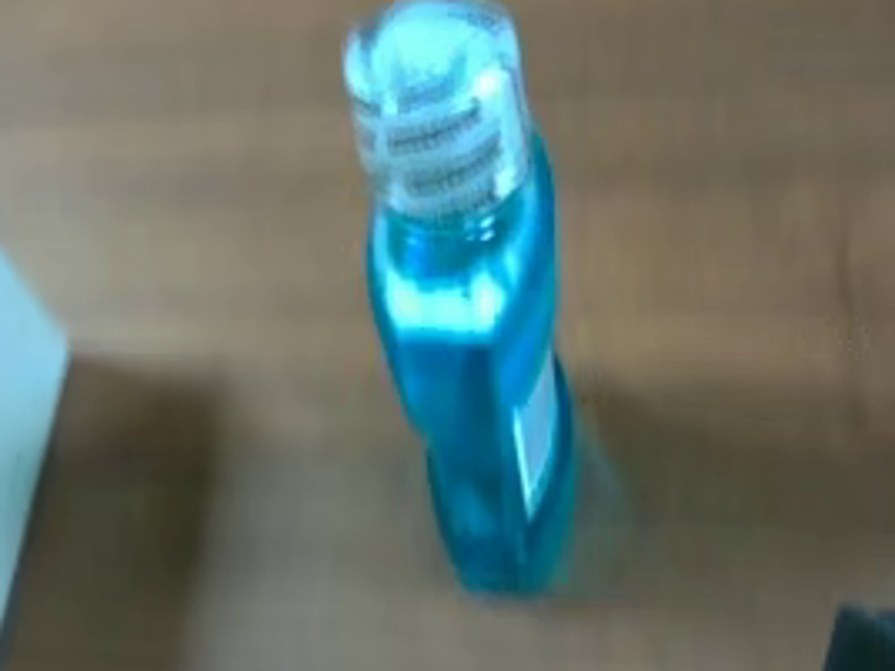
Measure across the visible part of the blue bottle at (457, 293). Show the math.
True span ≈ 3.8 cm
Edges: (374, 303), (556, 283)
Apparent span = sqrt((556 - 374)^2 + (303 - 283)^2) = 183 px
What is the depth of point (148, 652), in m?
0.32
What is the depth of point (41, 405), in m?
0.36
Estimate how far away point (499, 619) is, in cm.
30.3
